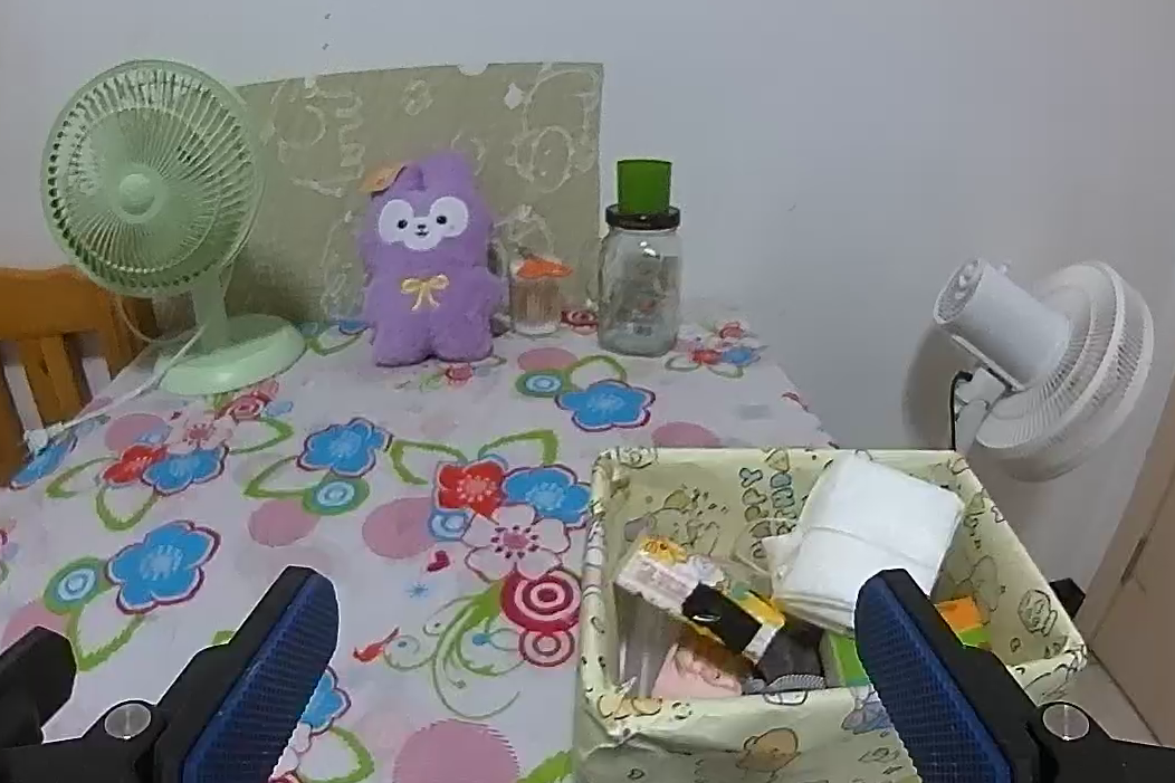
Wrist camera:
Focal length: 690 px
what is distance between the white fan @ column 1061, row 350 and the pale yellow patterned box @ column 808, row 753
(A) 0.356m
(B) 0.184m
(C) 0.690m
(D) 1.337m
C
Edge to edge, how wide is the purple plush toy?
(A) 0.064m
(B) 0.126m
B
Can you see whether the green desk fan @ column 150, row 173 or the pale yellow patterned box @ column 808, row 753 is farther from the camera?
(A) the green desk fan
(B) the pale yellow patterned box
A
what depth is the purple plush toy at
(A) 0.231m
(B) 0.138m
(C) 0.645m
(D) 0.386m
C
